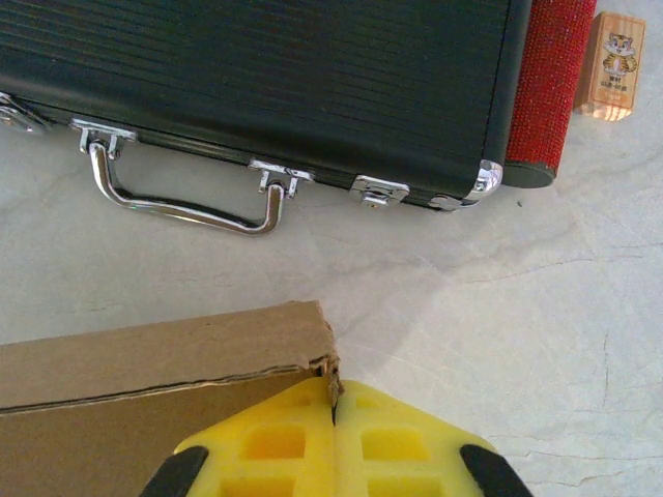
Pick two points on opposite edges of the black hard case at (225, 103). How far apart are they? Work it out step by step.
Actual size ≈ 23.1 cm
Edges: (24, 103), (512, 103)
Size in the image = 512 - 24 = 488 px
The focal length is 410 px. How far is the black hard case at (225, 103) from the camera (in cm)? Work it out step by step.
Depth = focal length × actual size / size in the image = 410 × 23.1 / 488 = 19.4 cm
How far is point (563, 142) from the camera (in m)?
0.220
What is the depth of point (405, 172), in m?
0.184
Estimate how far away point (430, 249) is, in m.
0.243
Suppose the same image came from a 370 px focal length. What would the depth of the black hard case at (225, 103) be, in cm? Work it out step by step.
Depth = focal length × actual size / size in the image = 370 × 23.1 / 488 = 17.5 cm
